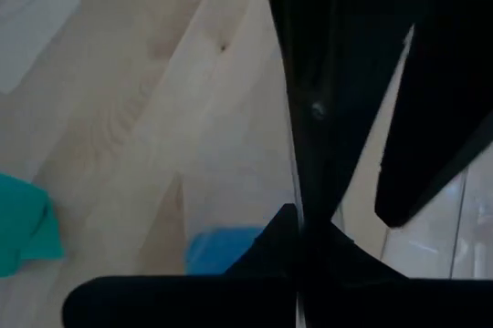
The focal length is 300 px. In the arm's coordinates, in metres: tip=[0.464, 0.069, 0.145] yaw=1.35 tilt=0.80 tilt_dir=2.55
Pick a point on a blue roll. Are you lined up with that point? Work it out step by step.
Blue roll: pixel (219, 251)
Spot straight below the gripper: (294, 216)
Gap right in the picture ≈ 0.003 m
Gap up in the picture ≈ 0.001 m
Picture right, in the arm's axes = (cos(yaw), sin(yaw)) = (cos(1.35), sin(1.35)) = (0.219, 0.976)
Picture up, in the arm's axes = (-sin(yaw), cos(yaw)) = (-0.976, 0.219)
Move = gap right × picture right + gap up × picture up = 0.003 × (0.219, 0.976) + 0.001 × (-0.976, 0.219) = (0.000, 0.003) m
Target = tip + move = (0.464, 0.069) + (0.000, 0.003) = (0.464, 0.072) m
Distance to move = √(0.000² + 0.003²) = 0.003 m
Lined up (within 0.02 m)? 0.003 < 0.02, so yes
